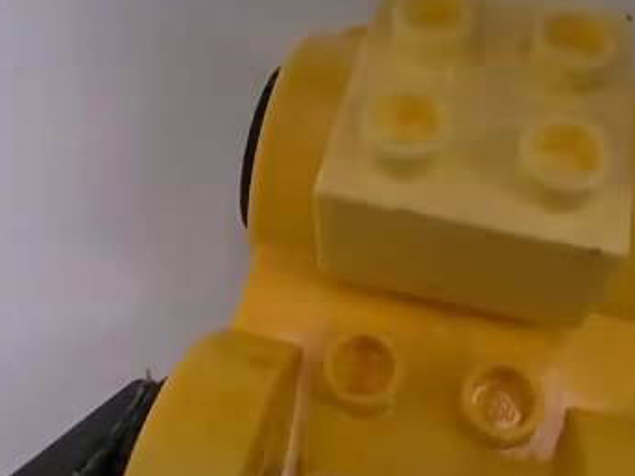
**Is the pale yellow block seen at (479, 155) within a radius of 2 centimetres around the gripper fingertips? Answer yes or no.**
No.

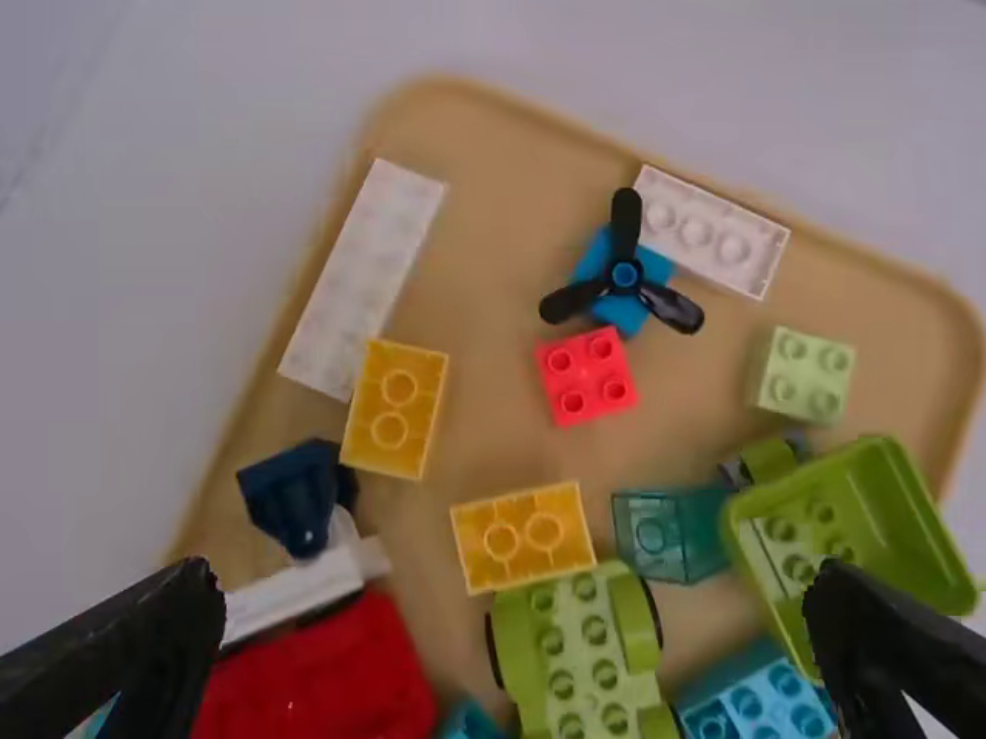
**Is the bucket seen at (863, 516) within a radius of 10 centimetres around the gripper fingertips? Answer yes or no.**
No.

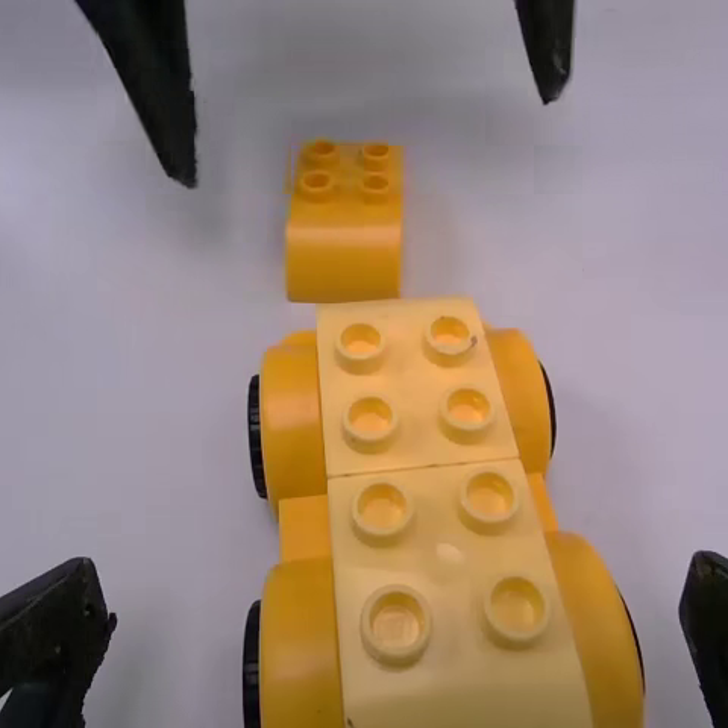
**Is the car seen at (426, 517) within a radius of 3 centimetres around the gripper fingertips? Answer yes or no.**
Yes.

